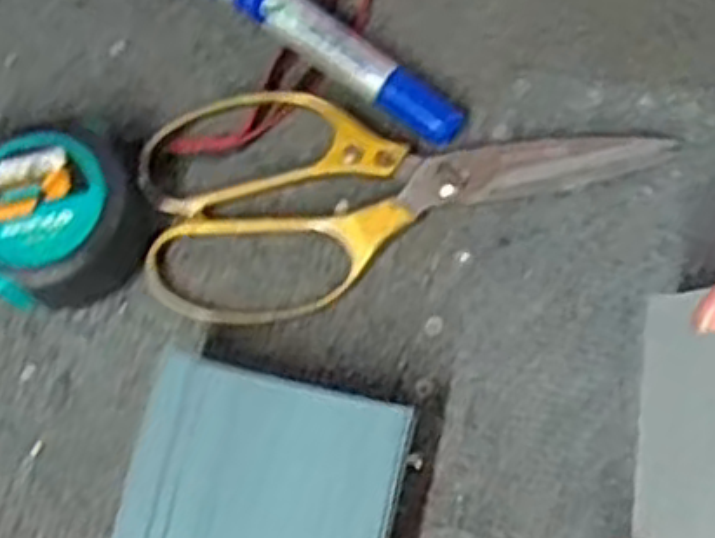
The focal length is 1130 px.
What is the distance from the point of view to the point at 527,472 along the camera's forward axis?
0.395 metres

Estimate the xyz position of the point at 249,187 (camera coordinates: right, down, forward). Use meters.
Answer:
(-0.040, -0.031, 0.426)

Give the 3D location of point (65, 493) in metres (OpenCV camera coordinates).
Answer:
(-0.104, 0.080, 0.408)

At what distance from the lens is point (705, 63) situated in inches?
17.24

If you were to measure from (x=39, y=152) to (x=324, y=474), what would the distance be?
0.152 metres

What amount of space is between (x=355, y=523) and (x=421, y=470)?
0.161 feet

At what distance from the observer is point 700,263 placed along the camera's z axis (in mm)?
416

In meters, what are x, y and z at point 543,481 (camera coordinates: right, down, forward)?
(0.065, 0.075, 0.395)

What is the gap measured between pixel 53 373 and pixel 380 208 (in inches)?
5.29

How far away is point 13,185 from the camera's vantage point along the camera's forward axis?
0.398 meters

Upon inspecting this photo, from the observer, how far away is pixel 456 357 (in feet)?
1.344

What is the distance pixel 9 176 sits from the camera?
0.400 meters

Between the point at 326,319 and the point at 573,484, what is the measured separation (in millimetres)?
107

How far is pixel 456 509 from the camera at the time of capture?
0.393 metres

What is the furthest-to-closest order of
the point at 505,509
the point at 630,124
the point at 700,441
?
the point at 630,124
the point at 505,509
the point at 700,441

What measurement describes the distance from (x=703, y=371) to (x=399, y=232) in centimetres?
12.7

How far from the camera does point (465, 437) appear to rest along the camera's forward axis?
0.399 metres

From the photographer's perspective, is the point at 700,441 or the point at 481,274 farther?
the point at 481,274

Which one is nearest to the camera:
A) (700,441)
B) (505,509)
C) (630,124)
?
(700,441)

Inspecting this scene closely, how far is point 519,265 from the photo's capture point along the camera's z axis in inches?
16.45

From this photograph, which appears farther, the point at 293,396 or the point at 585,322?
the point at 585,322

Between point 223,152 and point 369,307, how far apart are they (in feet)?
0.275

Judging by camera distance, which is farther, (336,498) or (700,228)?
(700,228)
